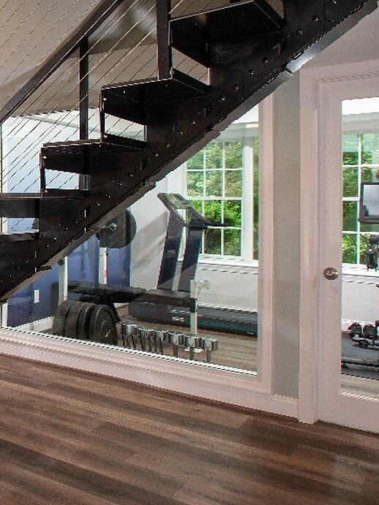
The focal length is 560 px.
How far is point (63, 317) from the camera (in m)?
4.719
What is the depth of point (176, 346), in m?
4.066
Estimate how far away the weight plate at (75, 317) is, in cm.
462.1
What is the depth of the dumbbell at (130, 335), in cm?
434.4
